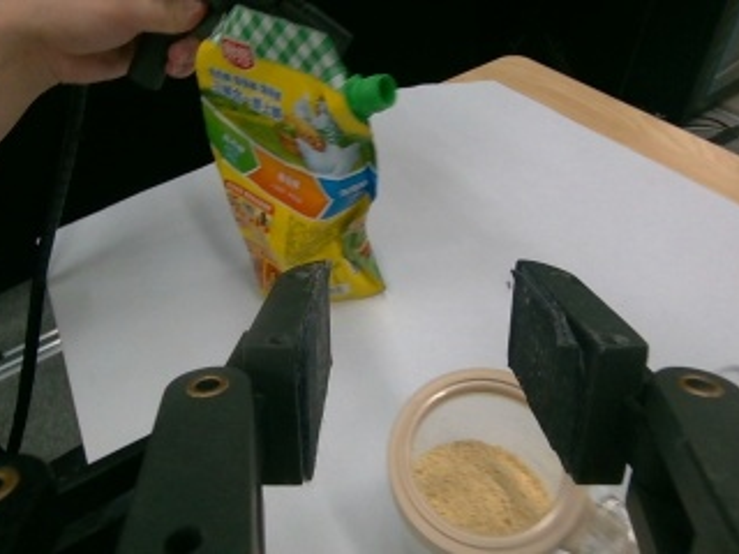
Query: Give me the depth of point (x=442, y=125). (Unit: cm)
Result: Roughly 52.6 cm from the viewpoint.
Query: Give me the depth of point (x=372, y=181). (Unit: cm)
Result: Roughly 29.1 cm from the viewpoint.
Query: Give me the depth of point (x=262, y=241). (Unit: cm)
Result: Roughly 34.4 cm from the viewpoint.
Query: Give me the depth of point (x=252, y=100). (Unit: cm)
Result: Roughly 29.2 cm from the viewpoint.
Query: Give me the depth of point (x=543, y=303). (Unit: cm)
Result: Roughly 8.8 cm from the viewpoint.
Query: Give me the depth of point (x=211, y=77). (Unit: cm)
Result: Roughly 30.4 cm from the viewpoint.
